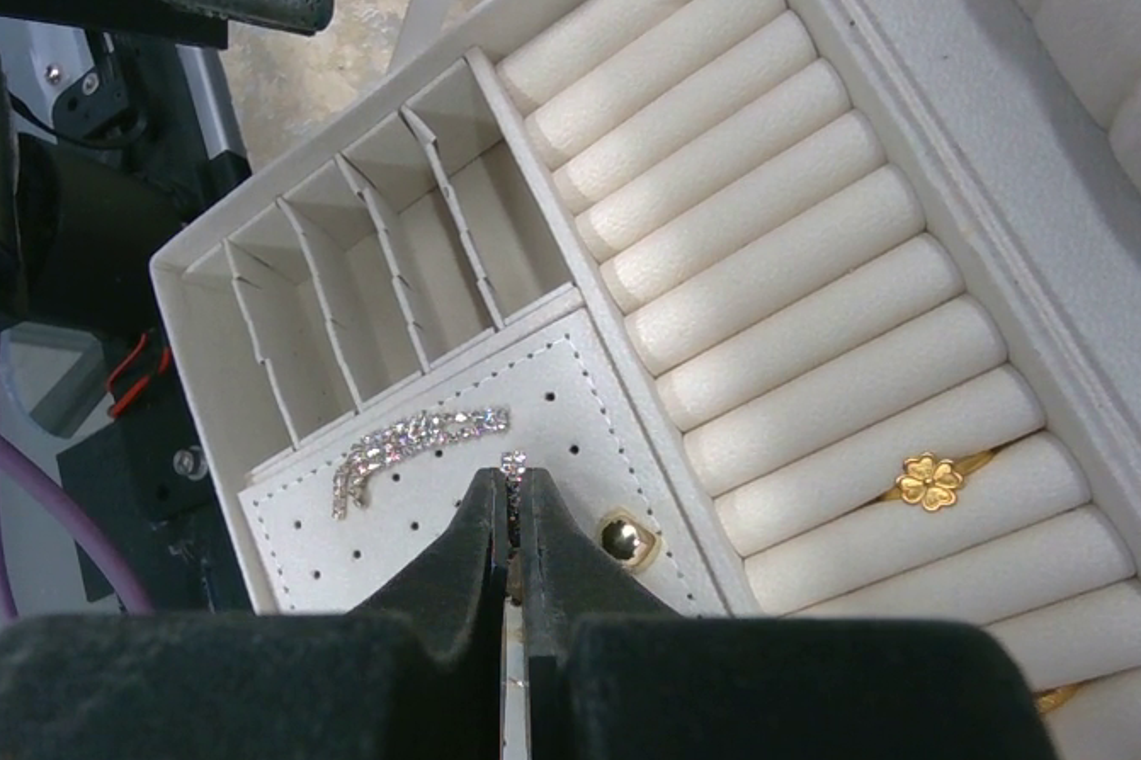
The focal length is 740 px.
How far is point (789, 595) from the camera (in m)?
0.141
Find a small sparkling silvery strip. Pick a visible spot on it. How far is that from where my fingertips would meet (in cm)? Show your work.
Where the fingertips would meet: pixel (514, 482), depth ≈ 15.0 cm
Small sparkling silvery strip: pixel (425, 432), depth ≈ 16.2 cm
Forward = object depth − fingertip depth = 16.2 − 15.0 = 1.2 cm
Right of the fingertips ≈ -1.9 cm
Down from the fingertips ≈ -1.0 cm
Distance = √(forward² + right² + down²) = √(1.2² + (-1.9)² + (-1.0)²) = 2.5 cm
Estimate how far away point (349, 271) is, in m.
0.210
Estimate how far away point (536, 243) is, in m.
0.192
